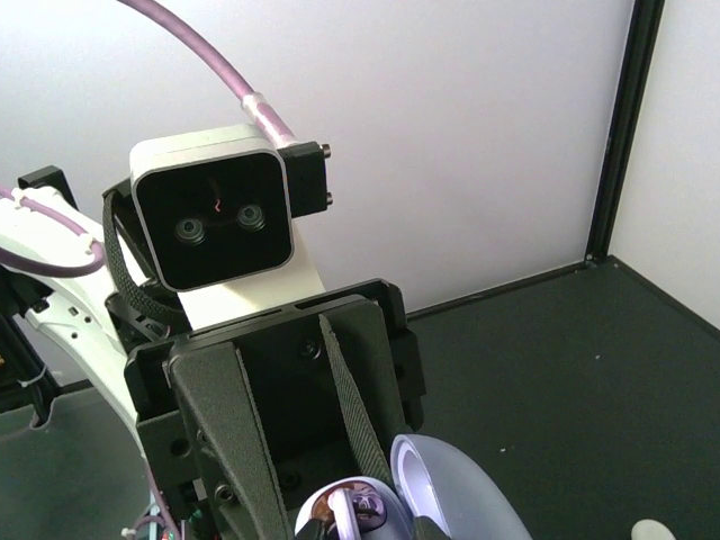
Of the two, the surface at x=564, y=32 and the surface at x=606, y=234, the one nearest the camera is the surface at x=564, y=32.
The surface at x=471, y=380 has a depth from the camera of 71 centimetres.
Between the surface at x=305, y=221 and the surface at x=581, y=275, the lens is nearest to the surface at x=305, y=221.
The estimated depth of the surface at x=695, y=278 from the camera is 78 centimetres.
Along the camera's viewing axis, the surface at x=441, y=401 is 69 centimetres out.
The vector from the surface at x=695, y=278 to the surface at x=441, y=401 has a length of 47 centimetres.
